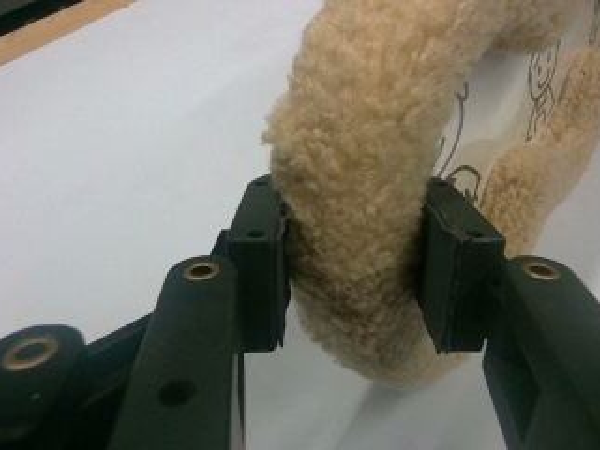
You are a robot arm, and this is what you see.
Query: Let me know the depth of point [323, 239]. (Unit: cm) Round it. Answer in a sentence.
Result: Point [323, 239] appears at a camera distance of 9 cm.
Query: What's the straight distance from point [563, 430] over to point [477, 400]? (Unit: cm) Round it. Tell me briefly.
Result: Straight-line distance, point [563, 430] to point [477, 400]: 10 cm.
Query: What's the additional depth of point [45, 304] compared with point [477, 400]? (Unit: cm) Round it. Answer in a sentence.
Result: How much farther point [45, 304] is than point [477, 400] from the camera: 4 cm.
Query: What distance is point [291, 19] from the camera at? (Unit: cm) Round it. Answer in a sentence.
Result: The camera sees point [291, 19] at a depth of 34 cm.
Query: Quick sanity check: point [57, 216] more than 50 cm out from the camera?
Result: no
Query: Is point [364, 254] farther from the camera than point [563, 430], or is it the other way around? Answer in a sentence.
Result: Comparing point [364, 254] with point [563, 430], the object at greater depth is point [364, 254].
Query: Find the distance between point [323, 239] and point [364, 254]. (Unit: cm) Round it. Answer in a sentence.
Result: The Euclidean distance from point [323, 239] to point [364, 254] measures 1 cm.
